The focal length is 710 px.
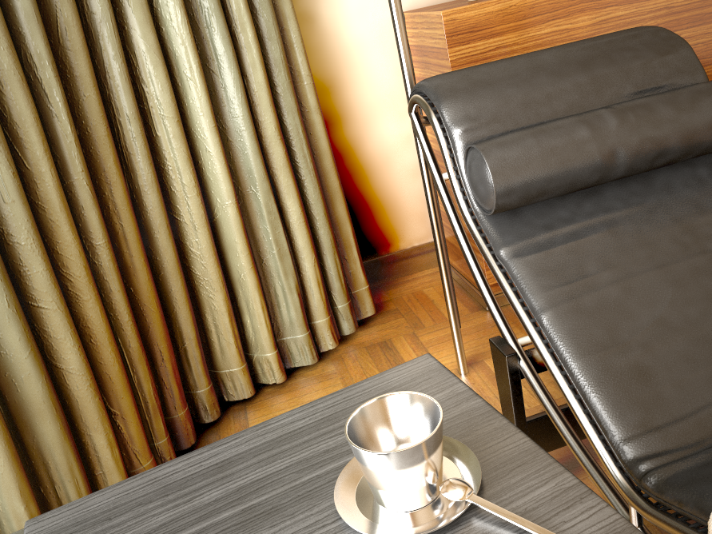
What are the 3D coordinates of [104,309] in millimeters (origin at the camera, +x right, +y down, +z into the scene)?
(-523, 87, 1501)

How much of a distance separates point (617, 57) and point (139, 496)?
45.5 inches

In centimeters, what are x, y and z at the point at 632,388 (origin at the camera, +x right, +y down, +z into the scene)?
(41, 18, 106)

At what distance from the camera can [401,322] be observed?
2.21 m

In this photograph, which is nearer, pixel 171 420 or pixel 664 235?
pixel 664 235

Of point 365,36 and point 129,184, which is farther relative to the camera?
point 365,36

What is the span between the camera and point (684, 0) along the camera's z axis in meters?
1.96

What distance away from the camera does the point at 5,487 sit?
1289 mm

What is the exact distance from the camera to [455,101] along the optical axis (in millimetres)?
1320

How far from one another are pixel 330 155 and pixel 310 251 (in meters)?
0.30

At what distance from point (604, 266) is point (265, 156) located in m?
1.02

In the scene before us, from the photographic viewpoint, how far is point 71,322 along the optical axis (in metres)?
1.40

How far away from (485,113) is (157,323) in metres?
0.90

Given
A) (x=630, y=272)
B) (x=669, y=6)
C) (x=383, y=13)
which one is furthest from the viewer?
(x=383, y=13)

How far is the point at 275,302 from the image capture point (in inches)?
78.3

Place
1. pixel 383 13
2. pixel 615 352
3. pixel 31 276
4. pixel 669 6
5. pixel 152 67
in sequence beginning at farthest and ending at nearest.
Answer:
pixel 383 13, pixel 669 6, pixel 152 67, pixel 31 276, pixel 615 352

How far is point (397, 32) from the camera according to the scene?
5.06 ft

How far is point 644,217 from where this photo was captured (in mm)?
1255

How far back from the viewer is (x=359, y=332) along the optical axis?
2.21 meters

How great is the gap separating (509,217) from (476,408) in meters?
0.53

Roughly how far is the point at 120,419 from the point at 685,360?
1121mm

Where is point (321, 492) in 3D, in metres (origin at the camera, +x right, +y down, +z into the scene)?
(-0.04, 0.23, 0.76)

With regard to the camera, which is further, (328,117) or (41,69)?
(328,117)
